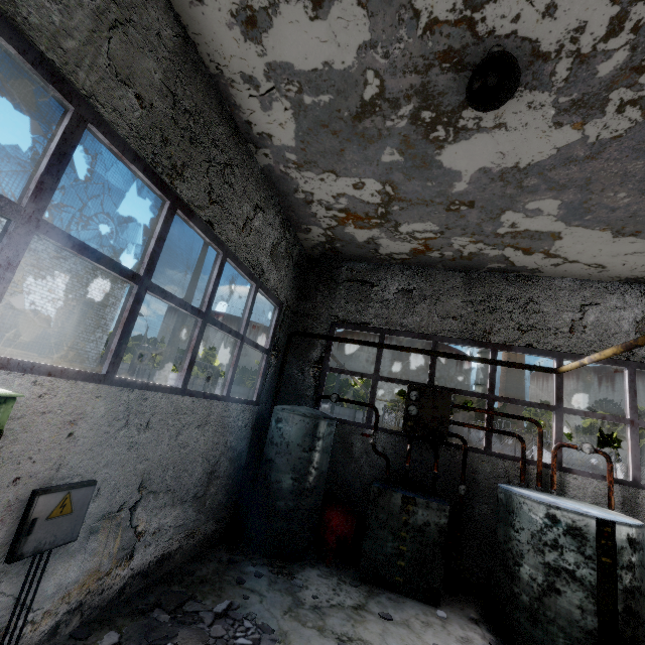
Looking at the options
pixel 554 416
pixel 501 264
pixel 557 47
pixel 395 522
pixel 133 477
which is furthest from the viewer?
pixel 501 264

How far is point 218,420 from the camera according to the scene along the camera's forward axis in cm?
579

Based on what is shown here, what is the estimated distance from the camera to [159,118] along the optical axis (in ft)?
12.3

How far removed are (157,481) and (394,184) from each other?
19.9ft

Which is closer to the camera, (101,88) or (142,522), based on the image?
(101,88)

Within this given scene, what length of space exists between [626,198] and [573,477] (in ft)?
17.2

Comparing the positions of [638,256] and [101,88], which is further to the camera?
[638,256]

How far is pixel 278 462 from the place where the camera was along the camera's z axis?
6.42 meters

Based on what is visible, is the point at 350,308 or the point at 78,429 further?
the point at 350,308

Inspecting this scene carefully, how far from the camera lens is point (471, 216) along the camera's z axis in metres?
6.19

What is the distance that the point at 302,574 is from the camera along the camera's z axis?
224 inches

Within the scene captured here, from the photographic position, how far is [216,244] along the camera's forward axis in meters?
5.14

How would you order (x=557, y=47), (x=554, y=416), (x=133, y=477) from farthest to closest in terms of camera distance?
(x=554, y=416) > (x=133, y=477) > (x=557, y=47)

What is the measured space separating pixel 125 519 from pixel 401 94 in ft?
21.2

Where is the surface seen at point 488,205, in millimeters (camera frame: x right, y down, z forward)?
(2988, -2116, 5812)

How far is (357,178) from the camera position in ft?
19.2

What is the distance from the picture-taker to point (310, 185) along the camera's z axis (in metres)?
6.29

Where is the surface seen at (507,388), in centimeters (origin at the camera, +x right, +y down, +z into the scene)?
(3752, 1339, 6544)

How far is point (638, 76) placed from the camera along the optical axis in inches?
137

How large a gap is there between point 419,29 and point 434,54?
326 millimetres

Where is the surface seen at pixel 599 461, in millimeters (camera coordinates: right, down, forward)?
(18537, 9285, 21609)

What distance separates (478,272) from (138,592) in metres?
8.88

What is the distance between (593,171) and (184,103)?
5.77 metres
